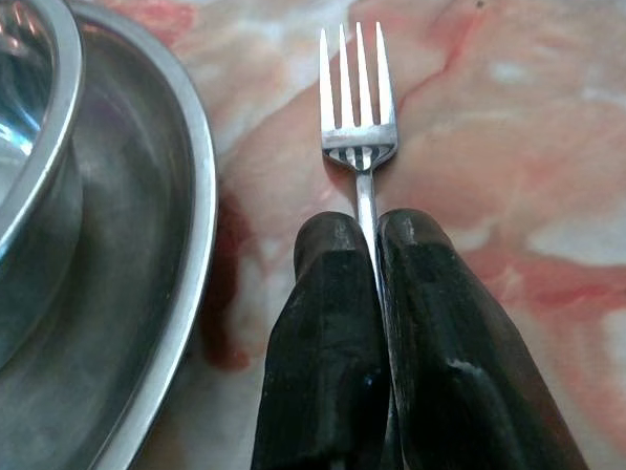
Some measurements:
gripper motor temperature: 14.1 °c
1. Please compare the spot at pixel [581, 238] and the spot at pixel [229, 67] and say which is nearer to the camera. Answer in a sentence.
It looks like the spot at pixel [581, 238] is nearer.
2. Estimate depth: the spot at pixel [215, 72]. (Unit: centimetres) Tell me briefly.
Depth: 15 centimetres.
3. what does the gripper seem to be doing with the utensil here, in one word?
grasping
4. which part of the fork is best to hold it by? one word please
handle
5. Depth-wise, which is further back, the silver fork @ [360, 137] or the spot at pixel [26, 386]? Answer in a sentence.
The more distant is the silver fork @ [360, 137].
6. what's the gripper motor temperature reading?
the gripper motor is reading 14.1 °c.
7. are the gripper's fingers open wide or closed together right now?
nearly closed together
